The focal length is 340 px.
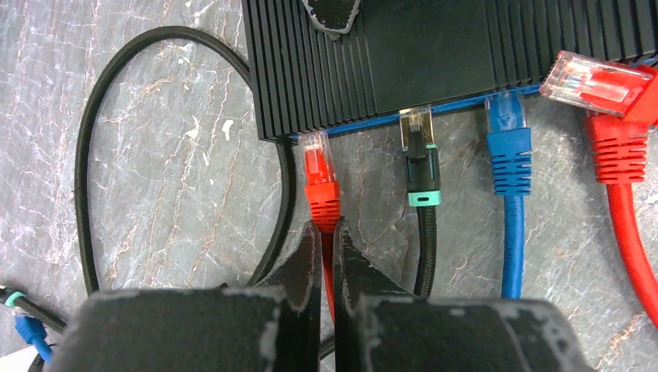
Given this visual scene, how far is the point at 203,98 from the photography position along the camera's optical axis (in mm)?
185

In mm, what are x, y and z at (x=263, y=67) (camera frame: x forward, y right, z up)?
(134, -29, 48)

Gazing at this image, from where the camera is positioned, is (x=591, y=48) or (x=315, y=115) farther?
(x=315, y=115)

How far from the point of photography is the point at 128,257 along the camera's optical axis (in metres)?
0.217

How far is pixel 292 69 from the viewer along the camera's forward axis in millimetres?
129

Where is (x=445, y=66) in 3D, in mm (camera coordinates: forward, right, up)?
(110, 36, 40)

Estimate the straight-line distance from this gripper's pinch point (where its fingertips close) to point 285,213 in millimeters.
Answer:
26

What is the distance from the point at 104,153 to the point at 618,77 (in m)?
0.267

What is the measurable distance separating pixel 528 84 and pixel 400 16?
1.85 inches

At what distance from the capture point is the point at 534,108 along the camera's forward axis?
0.121 meters

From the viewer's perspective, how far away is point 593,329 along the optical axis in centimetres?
11.6

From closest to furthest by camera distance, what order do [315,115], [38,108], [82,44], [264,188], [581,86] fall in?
[581,86] → [315,115] → [264,188] → [82,44] → [38,108]

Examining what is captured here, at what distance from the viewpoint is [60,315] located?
0.251m

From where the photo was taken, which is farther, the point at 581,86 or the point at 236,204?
the point at 236,204

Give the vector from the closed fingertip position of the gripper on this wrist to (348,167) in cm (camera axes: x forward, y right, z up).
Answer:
(0.2, 0.8, 2.7)

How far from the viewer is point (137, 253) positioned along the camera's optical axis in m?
0.213

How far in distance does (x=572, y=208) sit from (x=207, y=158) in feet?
0.558

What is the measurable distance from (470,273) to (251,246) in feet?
0.348

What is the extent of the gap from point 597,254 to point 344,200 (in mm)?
96

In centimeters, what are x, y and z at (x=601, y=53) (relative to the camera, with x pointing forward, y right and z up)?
(9.6, 7.7, 3.9)

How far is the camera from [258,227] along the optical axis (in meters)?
0.173

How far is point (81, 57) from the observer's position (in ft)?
0.749

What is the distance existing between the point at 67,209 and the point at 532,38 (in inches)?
11.75

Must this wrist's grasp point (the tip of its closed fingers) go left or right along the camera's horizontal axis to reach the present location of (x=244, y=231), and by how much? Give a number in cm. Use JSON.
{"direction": "left", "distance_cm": 4.5}

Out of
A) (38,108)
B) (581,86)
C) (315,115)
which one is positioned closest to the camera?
(581,86)

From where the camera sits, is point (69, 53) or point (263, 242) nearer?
point (263, 242)

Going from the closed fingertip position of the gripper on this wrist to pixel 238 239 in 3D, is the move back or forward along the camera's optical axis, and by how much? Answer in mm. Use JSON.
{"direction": "forward", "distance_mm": 30}
